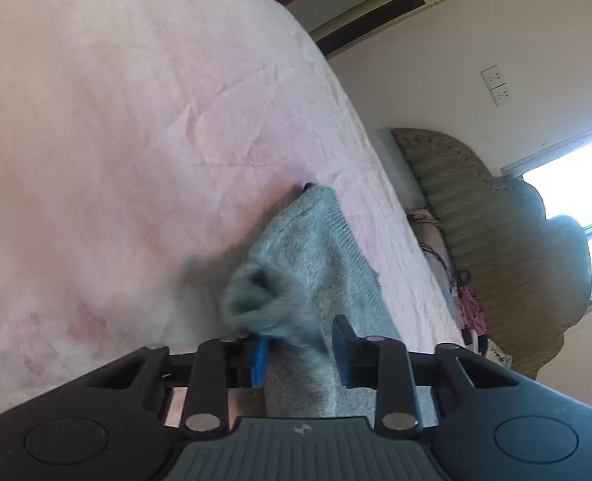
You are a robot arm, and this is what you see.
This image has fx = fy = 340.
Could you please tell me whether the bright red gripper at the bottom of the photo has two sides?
It does, but it's black, not red.
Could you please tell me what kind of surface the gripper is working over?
It is working over a broad surface covered with pale pink fabric.
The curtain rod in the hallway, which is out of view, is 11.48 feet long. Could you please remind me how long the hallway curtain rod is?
The hallway curtain rod is 11.48 feet long.
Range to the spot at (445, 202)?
Around 139.4 centimeters
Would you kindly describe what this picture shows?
A black gripper is at a grey knitted piece of clothing lying on pink fabric, with a tufted, curved-edged panel, a wall outlet and a bright window in the background.
